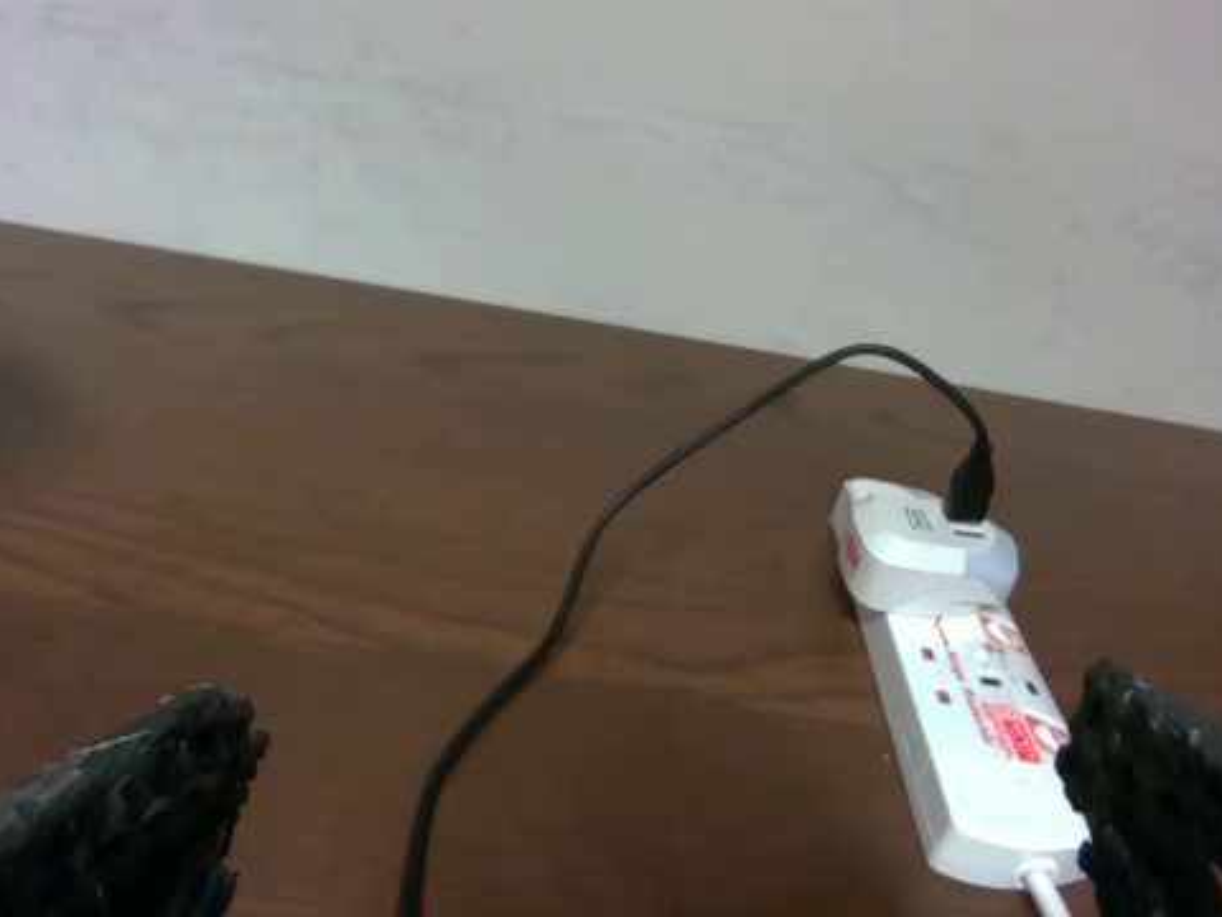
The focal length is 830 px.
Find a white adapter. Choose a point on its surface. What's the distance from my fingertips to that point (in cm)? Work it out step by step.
Where the fingertips would meet: at (634, 758), depth: about 9.5 cm
White adapter: at (930, 569), depth: about 33.6 cm
Forward = object depth - fingertip depth = 33.6 - 9.5 = 24.1 cm
Right of the fingertips: about 12.0 cm
Down from the fingertips: about 1.2 cm
Distance = sqrt(forward^2 + right^2 + down^2) = sqrt(24.1^2 + 12.0^2 + 1.2^2) = 26.9 cm
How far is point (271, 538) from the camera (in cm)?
35.9
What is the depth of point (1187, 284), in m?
0.585
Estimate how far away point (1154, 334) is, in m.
0.606
